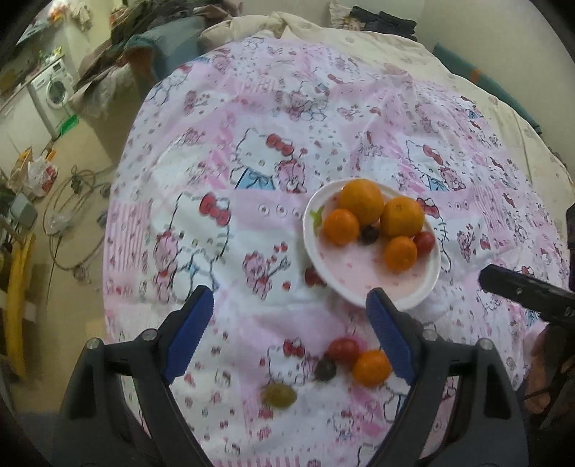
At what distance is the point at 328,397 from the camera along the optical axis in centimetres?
18.0

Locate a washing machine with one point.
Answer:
[54, 90]

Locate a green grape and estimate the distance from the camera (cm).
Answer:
[280, 394], 16.0 cm

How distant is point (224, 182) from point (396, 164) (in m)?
0.299

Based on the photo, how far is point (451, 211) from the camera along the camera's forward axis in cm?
31.1

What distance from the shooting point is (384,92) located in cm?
42.9

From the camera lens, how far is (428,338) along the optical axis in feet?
0.213

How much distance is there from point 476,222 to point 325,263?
12.07 inches

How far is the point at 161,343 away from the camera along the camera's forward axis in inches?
2.52

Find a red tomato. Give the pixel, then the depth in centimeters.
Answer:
[425,241], 25.5 centimeters

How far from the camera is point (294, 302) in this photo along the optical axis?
0.227 meters

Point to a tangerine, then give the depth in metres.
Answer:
(371, 367), 0.178 metres

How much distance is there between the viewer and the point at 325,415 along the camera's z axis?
16.7 cm

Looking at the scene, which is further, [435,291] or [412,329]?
[435,291]

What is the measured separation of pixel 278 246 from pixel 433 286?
0.199 m

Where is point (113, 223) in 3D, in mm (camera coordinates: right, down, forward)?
(-254, -9, 245)

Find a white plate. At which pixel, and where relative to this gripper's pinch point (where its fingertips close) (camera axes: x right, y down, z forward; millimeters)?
(424, 287), offset (167, 36, 99)

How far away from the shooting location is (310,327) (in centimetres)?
21.8

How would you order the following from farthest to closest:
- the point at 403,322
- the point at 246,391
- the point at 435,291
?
the point at 435,291 > the point at 246,391 > the point at 403,322

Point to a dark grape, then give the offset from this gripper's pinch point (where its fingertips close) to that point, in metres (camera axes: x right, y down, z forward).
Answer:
(325, 369), offset (0.037, 0.105, 0.059)

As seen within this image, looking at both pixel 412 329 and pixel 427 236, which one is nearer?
pixel 412 329

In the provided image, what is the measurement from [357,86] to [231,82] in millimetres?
289

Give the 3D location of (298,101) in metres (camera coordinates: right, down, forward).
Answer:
(0.019, -0.253, 0.381)
